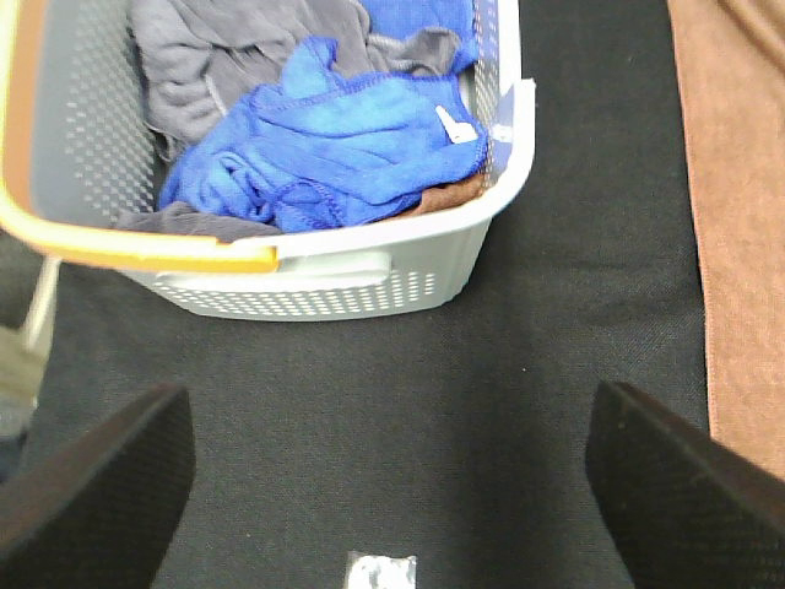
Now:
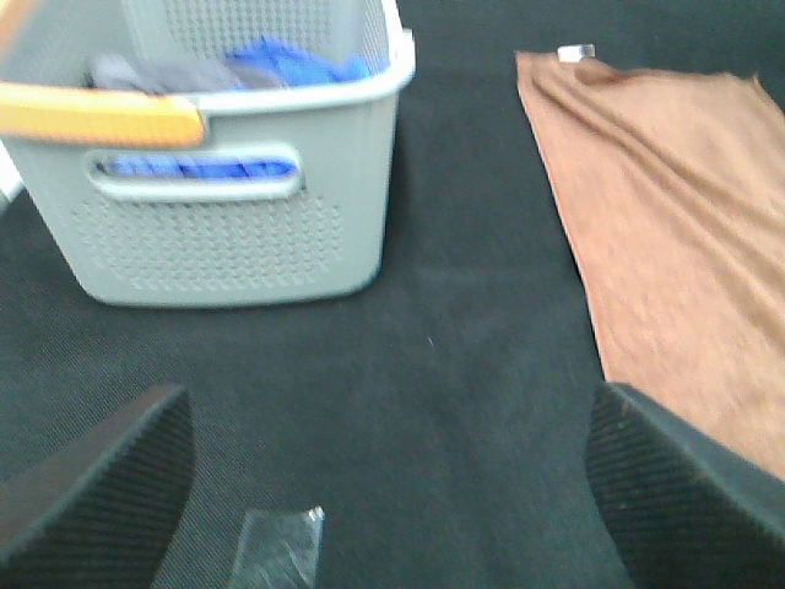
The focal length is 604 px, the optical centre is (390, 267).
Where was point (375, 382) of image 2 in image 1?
[469, 424]
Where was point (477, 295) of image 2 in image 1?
[579, 316]
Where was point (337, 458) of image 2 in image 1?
[433, 507]
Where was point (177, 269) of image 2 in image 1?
[267, 309]
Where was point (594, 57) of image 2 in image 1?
out of view
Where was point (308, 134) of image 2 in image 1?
[397, 250]
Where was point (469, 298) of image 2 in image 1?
[569, 321]
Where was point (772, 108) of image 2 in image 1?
out of view
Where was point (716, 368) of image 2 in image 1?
out of view
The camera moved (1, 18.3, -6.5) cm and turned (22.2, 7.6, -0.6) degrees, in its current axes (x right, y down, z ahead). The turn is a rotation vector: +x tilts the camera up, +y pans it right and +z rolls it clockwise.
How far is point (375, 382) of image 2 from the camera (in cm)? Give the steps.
Match in image 1: (469, 424)
Lens distortion: small
Corrected for the turn = (469, 424) rotated by (-22.2, -7.6, 0.6) degrees = (392, 716)
Parallax in y = 716 − 382 = 334 px
Pixels from centre = 716 − 267 = 449 px
Depth = (focal length × move down − pixels from centre × move ahead) ÷ parallax = (604 × 18.3 − 449 × (-6.5)) ÷ 334 = (11053.2 − (-2918.5)) ÷ 334 = 13971.7 ÷ 334 = 41.8 cm
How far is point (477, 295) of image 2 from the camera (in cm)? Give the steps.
Match in image 1: (579, 316)
Lens distortion: small
Corrected for the turn = (579, 316) rotated by (-22.2, -7.6, 0.6) degrees = (508, 568)
Parallax in y = 568 − 295 = 273 px
Pixels from centre = 568 − 267 = 301 px
Depth = (focal length × move down − pixels from centre × move ahead) ÷ parallax = (604 × 18.3 − 301 × (-6.5)) ÷ 273 = (11053.2 − (-1956.5)) ÷ 273 = 13009.7 ÷ 273 = 47.7 cm
